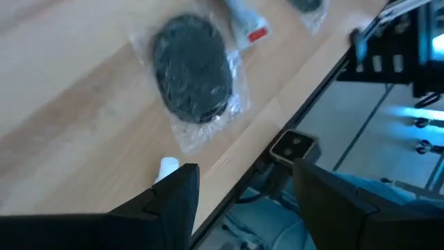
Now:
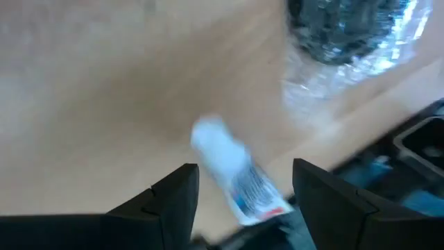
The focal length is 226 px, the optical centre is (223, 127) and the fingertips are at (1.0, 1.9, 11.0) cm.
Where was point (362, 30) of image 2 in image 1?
[210, 103]
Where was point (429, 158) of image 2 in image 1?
[287, 156]
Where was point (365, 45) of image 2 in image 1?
[218, 109]
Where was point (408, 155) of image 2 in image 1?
[278, 157]
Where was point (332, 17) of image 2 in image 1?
[189, 100]
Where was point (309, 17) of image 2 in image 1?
[177, 103]
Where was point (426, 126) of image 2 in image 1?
[283, 137]
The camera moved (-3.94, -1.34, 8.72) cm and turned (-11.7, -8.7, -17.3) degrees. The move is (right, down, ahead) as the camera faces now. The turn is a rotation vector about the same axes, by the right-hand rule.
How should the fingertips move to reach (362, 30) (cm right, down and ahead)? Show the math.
In image 1: (210, 103)
Lens distortion: small
With the camera's turn undone = (210, 103) rotated by (11.7, 8.7, 17.3) degrees = (260, 57)
Parallax in x = 260 − 362 = -102 px
Pixels from centre = 260 − 223 = 37 px
Depth = (focal length × move right − pixels from centre × move ahead) ÷ parallax = (226 × (-3.94) − 37 × 8.72) ÷ (-102) = (-890.44 − 322.64) ÷ (-102) = -1213.08 ÷ (-102) = 11.9 cm
Right of the camera = (x − centre x) × depth ÷ focal length = (362 − 223) × 11.9 ÷ 226 = 7.3 cm
Down from the camera = (y − centre y) × depth ÷ focal length = (30 − 127) × 11.9 ÷ 226 = -5.1 cm
From the fingertips = (right, down, depth) − fingertips = (7.3, -5.1, 11.9) − (1.0, 1.9, 11.0) = (6.3, -7.0, 0.9) cm
Would closing now pinch that exact spot? no
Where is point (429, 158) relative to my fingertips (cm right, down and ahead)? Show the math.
In image 1: (287, 156)
Lens distortion: small
With the camera's turn undone = (287, 156) rotated by (11.7, 8.7, 17.3) degrees = (319, 134)
Parallax in x = 319 − 429 = -110 px
Pixels from centre = 319 − 223 = 96 px
Depth = (focal length × move right − pixels from centre × move ahead) ÷ parallax = (226 × (-3.94) − 96 × 8.72) ÷ (-110) = (-890.44 − 837.12) ÷ (-110) = -1727.56 ÷ (-110) = 15.7 cm
Right of the camera ≈ 14.5 cm
Down from the camera ≈ 2.2 cm
From the fingertips = (right, down, depth) − fingertips = (14.5, 2.2, 15.7) − (1.0, 1.9, 11.0) = (13.5, 0.3, 4.7) cm
Would closing now pinch that exact spot? no
